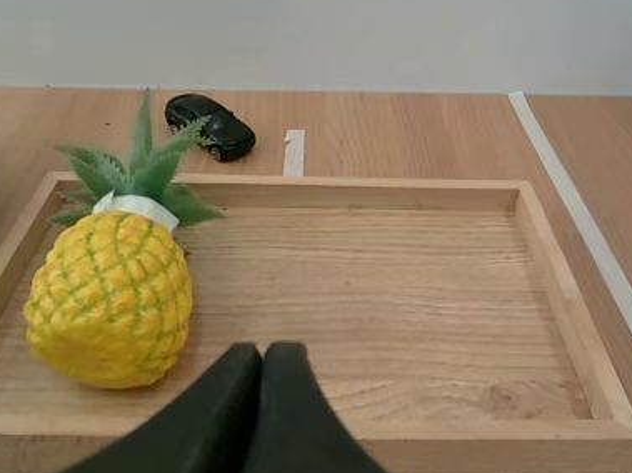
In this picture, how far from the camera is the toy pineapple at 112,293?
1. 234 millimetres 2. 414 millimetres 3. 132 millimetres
1. 234 millimetres
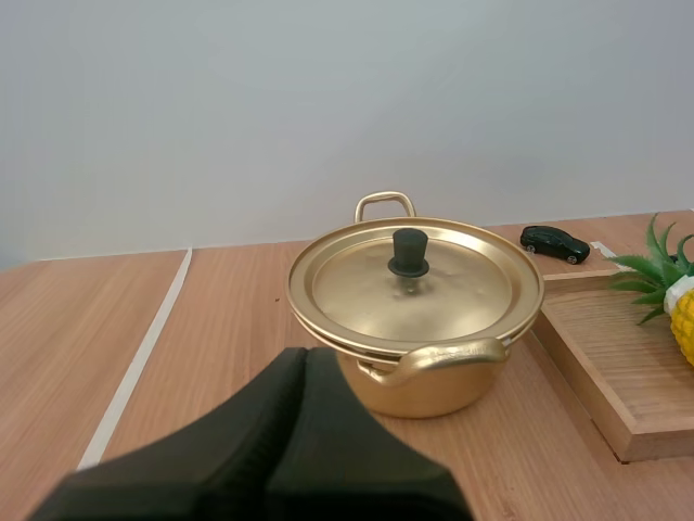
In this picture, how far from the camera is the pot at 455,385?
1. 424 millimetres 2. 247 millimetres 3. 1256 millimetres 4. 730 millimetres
2. 247 millimetres
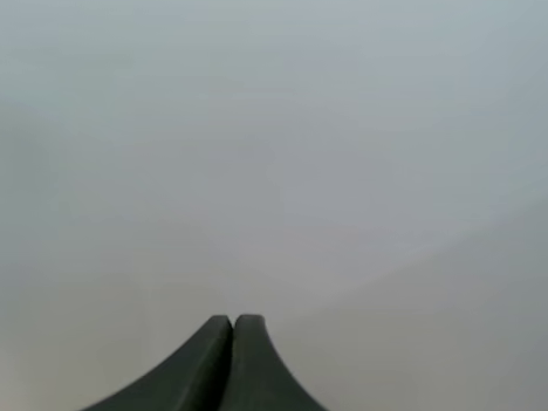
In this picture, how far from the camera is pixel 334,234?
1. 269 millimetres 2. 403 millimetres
2. 403 millimetres
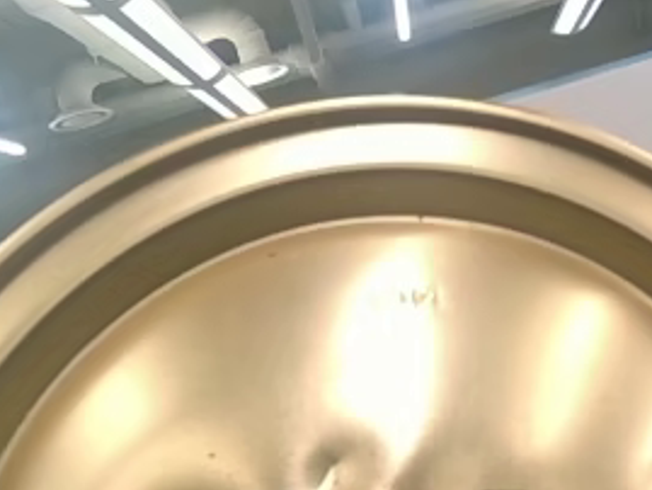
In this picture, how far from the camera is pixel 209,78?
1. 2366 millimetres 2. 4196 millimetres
2. 4196 millimetres
